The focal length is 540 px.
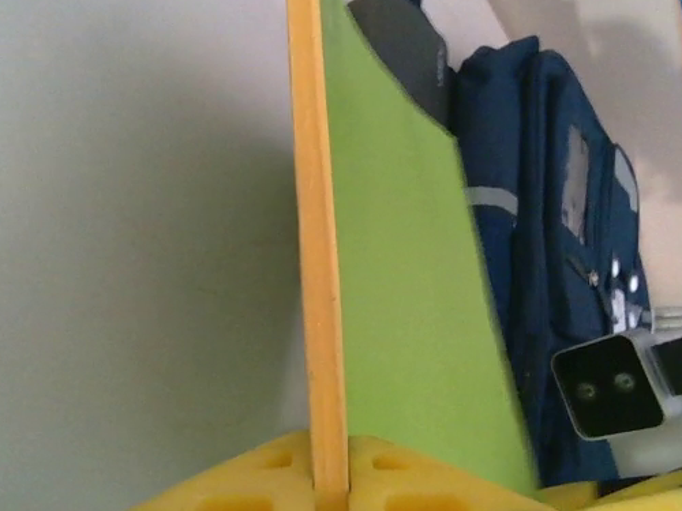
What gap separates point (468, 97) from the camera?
30.8cm

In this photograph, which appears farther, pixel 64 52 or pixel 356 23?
pixel 356 23

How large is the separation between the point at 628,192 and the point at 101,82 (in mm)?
450

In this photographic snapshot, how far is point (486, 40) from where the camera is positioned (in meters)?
0.434

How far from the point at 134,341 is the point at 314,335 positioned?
11.7 cm

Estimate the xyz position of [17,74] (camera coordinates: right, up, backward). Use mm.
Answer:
(-96, 54, -155)

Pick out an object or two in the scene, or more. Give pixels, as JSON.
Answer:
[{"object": "notebook", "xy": [408, 278]}]

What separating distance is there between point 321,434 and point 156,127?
15.0 centimetres

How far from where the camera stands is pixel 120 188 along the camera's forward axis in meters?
0.176

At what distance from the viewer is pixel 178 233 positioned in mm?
191

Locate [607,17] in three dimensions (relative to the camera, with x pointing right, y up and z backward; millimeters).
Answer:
(222, 199, -451)

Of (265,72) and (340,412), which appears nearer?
(340,412)

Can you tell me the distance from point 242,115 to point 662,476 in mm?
206

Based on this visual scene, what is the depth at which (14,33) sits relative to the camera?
0.511 feet

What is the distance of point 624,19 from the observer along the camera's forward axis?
1.478 feet

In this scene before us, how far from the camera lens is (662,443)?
0.219 m

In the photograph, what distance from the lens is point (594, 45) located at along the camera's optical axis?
477mm

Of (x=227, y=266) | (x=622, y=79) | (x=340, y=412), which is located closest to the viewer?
(x=340, y=412)
